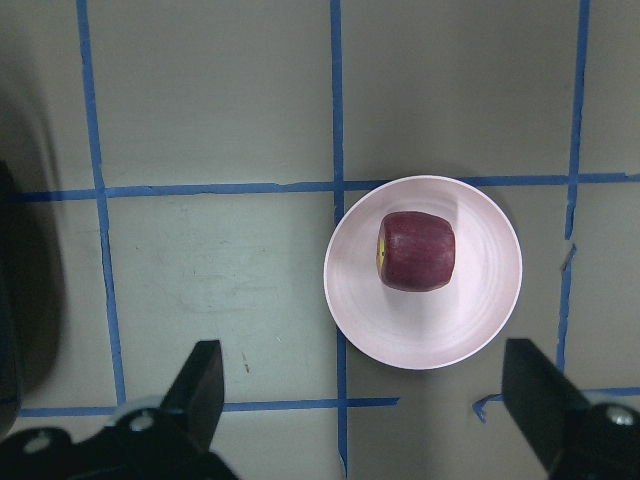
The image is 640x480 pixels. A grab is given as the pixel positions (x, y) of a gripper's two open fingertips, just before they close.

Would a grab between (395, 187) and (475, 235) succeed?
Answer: No

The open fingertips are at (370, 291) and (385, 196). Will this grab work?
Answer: No

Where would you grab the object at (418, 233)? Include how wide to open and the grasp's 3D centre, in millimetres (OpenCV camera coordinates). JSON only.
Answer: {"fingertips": [[369, 250], [459, 251]], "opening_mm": 83, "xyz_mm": [80, 12, 435]}

